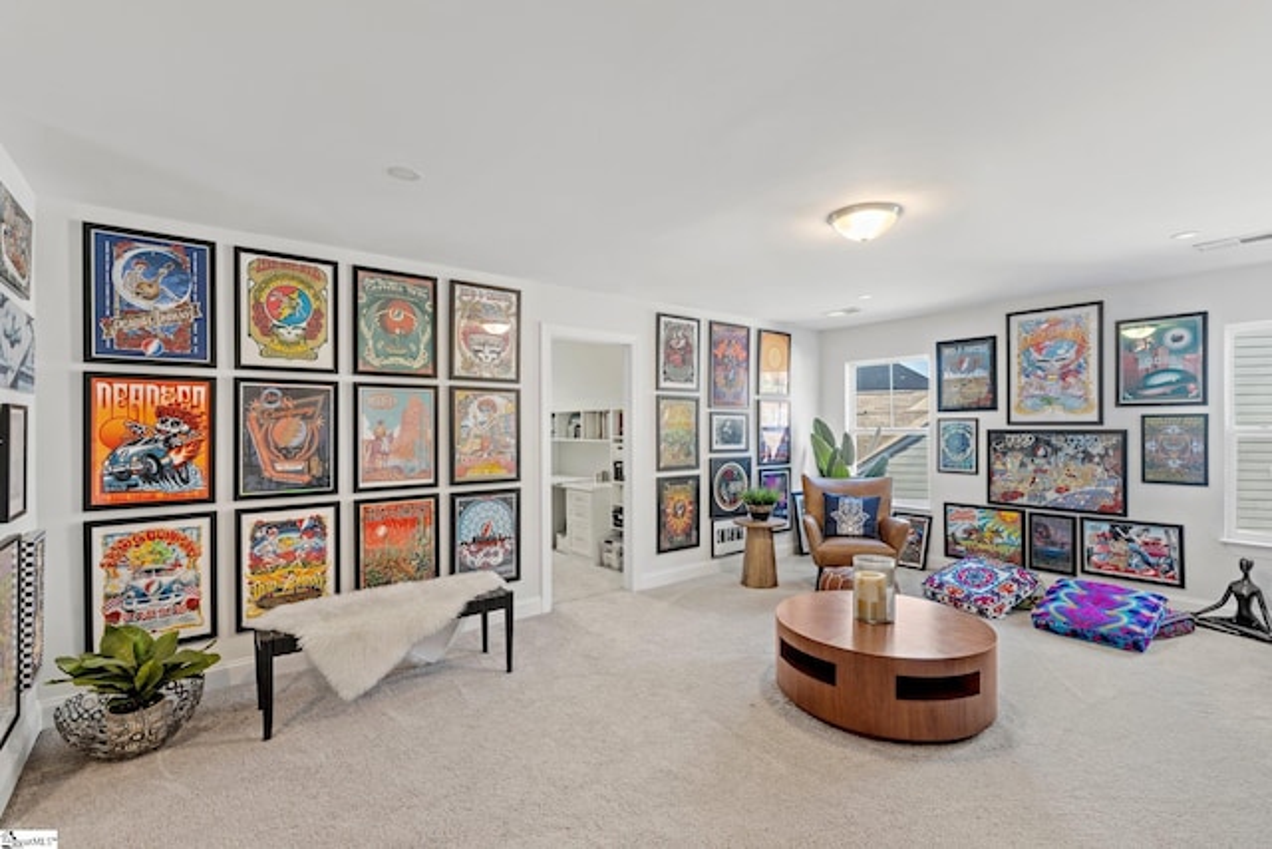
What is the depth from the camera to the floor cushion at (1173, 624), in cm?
381.3
